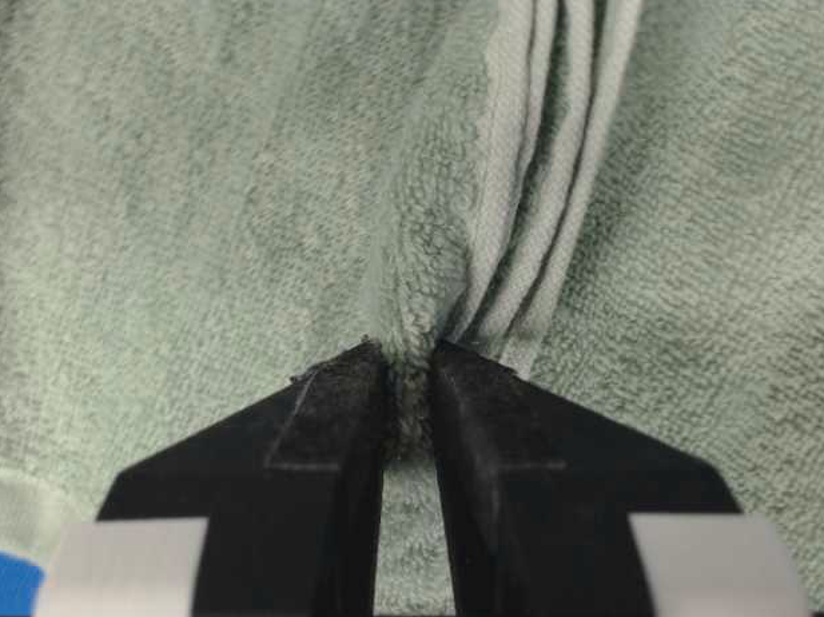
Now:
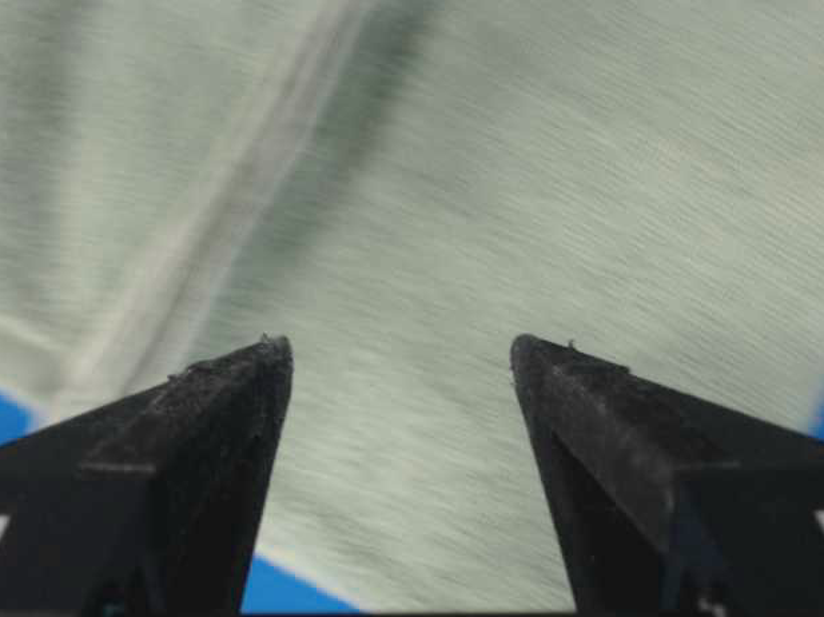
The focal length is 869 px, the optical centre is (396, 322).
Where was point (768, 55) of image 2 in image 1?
out of view
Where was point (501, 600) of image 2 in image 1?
out of view
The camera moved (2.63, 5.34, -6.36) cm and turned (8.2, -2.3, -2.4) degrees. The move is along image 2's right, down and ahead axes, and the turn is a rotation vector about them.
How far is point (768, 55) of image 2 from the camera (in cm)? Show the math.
In image 1: out of view, so can't triangulate
Depth ≈ 24.3 cm
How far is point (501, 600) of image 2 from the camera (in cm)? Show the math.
In image 1: out of view, so can't triangulate
Depth ≈ 24.6 cm
